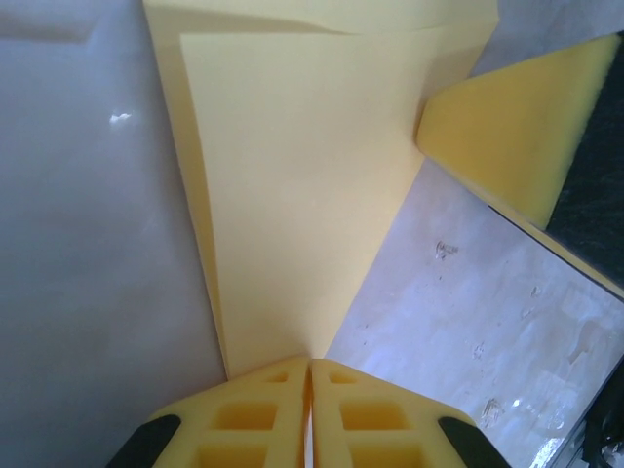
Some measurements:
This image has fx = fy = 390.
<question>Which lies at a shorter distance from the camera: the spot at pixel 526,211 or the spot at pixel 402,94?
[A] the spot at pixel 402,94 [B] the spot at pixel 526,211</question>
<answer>B</answer>
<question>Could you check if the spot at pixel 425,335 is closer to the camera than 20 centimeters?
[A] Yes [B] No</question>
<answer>A</answer>
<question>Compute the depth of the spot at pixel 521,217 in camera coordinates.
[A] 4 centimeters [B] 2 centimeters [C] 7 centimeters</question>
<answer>C</answer>
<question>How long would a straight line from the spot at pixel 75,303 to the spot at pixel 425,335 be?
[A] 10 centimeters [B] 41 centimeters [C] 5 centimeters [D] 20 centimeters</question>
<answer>A</answer>
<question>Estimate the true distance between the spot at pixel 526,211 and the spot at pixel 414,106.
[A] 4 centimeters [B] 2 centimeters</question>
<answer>A</answer>
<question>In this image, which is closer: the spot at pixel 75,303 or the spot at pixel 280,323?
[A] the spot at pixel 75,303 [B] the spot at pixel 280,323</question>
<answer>A</answer>
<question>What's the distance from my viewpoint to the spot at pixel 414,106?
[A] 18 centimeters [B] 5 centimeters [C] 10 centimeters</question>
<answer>C</answer>
